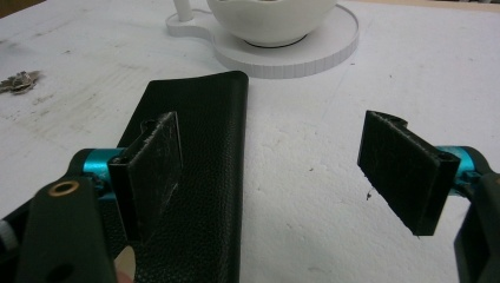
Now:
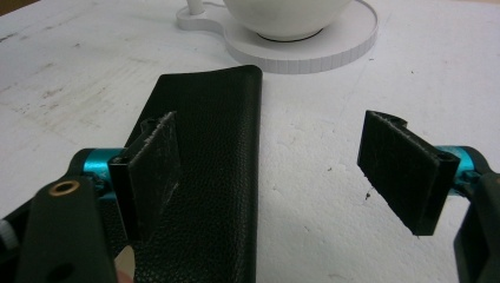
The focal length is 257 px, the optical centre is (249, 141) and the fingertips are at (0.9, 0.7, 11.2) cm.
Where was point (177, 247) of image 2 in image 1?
[165, 245]
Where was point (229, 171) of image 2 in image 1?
[215, 173]
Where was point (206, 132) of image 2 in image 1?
[194, 136]
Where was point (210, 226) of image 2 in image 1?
[197, 224]
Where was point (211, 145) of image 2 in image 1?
[198, 148]
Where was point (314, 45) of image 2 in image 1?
[298, 50]
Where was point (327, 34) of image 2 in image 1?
[310, 40]
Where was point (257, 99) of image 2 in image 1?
[243, 103]
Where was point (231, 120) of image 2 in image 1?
[218, 124]
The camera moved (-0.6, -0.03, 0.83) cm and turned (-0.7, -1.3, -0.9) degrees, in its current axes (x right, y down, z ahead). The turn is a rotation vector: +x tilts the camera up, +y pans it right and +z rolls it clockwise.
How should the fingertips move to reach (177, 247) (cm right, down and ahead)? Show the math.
In image 1: (165, 245)
Lens distortion: small
Without the rotation = (165, 245) rotated by (0.7, 1.3, 0.9) degrees = (170, 239)
Disparity in y = 239 - 247 = -8 px, too small to triangulate
Depth by eye: about 12.5 cm
Right of the camera = (x - centre x) * depth / focal length = (177 - 249) * 12.5 / 257 = -3.5 cm
Down from the camera = (y - centre y) * depth / focal length = (247 - 141) * 12.5 / 257 = 5.2 cm
From the fingertips = (right, down, depth) - fingertips = (-3.5, 5.2, 12.5) - (0.9, 0.7, 11.2) = (-4.4, 4.5, 1.3) cm
Is that point where the fingertips would close? no
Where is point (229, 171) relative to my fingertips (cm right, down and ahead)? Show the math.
In image 1: (215, 173)
Lens distortion: small
Without the rotation = (215, 173) rotated by (0.7, 1.3, 0.9) degrees = (220, 169)
Disparity in x = 220 - 229 = -9 px, too small to triangulate
Depth by eye: about 15.1 cm
Right of the camera = (x - centre x) * depth / focal length = (229 - 249) * 15.1 / 257 = -1.2 cm
Down from the camera = (y - centre y) * depth / focal length = (171 - 141) * 15.1 / 257 = 1.8 cm
From the fingertips = (right, down, depth) - fingertips = (-1.2, 1.8, 15.1) - (0.9, 0.7, 11.2) = (-2.1, 1.1, 3.9) cm
Is that point where the fingertips would close? no
